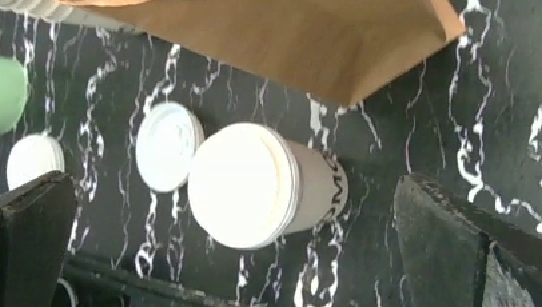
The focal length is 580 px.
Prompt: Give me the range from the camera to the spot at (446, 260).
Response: 11.4 centimeters

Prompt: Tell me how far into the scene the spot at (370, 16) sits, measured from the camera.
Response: 37.2 centimeters

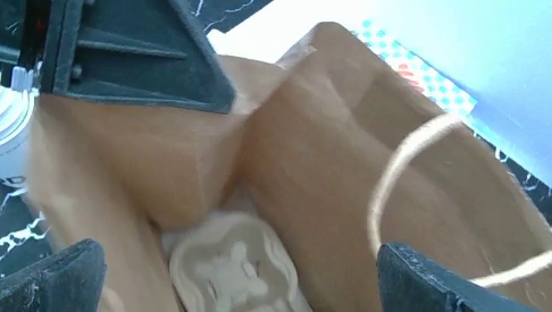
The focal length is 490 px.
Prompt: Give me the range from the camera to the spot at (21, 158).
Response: 46.1 centimeters

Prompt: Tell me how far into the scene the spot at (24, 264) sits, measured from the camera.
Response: 47.4 centimeters

